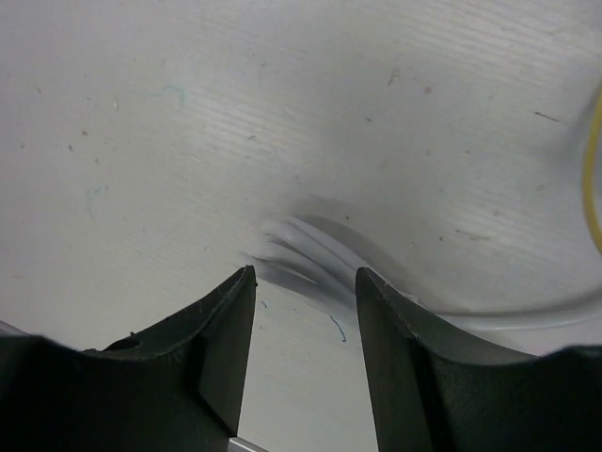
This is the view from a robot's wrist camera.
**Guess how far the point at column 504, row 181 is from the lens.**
around 0.160 meters

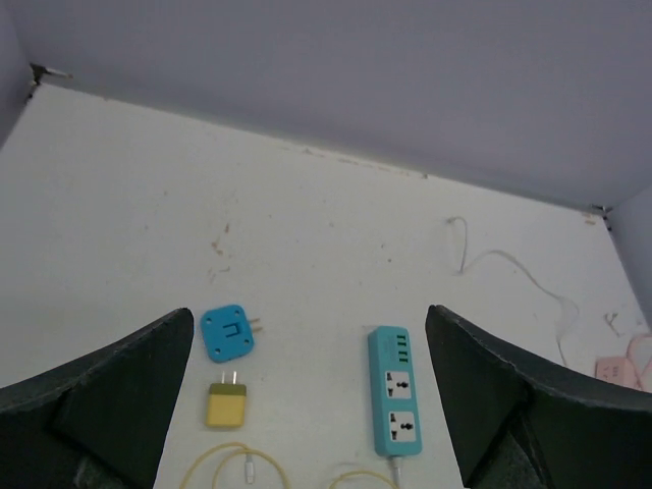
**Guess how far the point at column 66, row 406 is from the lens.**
around 0.075 meters

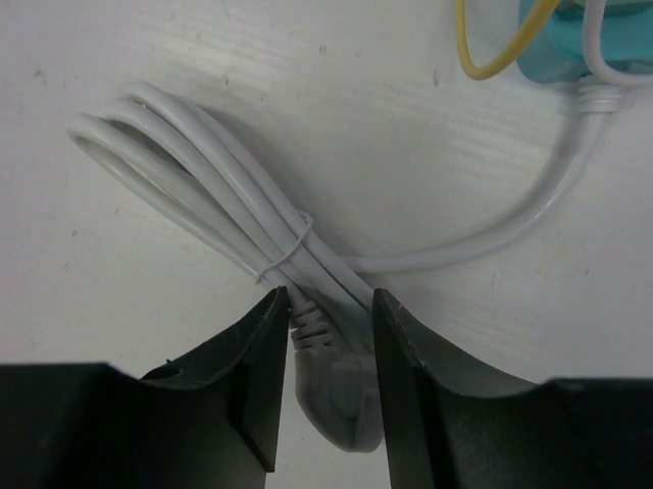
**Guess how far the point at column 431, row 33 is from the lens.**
around 0.141 meters

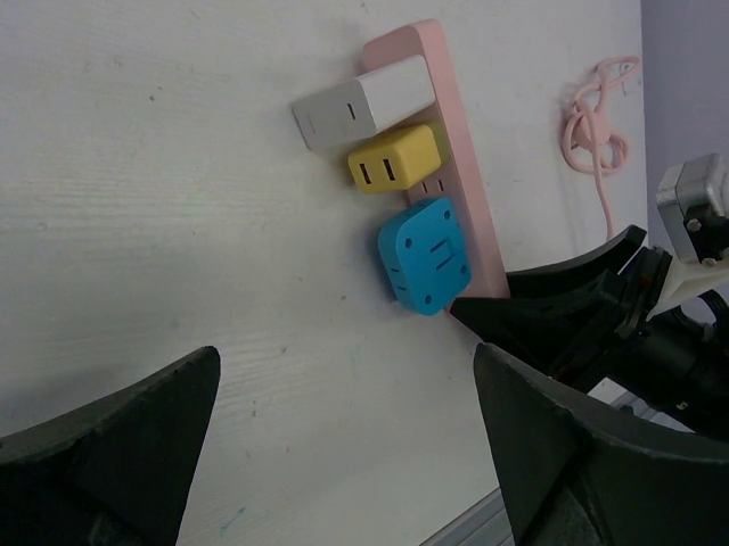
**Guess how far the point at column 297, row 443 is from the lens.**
around 0.246 meters

